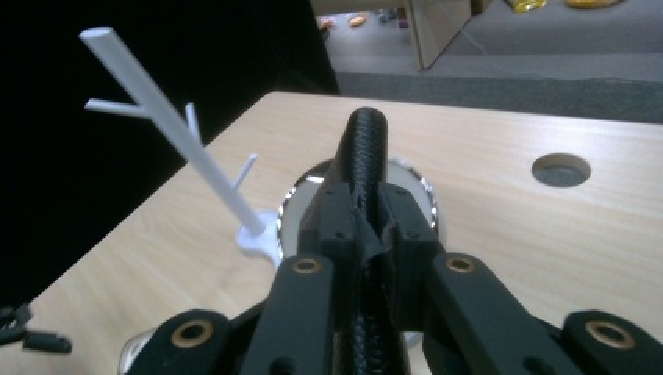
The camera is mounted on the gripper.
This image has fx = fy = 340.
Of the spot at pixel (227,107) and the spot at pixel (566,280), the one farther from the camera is the spot at pixel (227,107).
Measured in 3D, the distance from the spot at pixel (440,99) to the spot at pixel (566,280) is 151.1 centimetres.
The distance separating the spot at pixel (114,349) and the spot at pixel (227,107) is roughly 94.1 centimetres.
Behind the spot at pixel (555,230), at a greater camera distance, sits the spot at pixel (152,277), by 14.3 centimetres.
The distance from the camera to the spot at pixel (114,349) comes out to 38.1 centimetres.
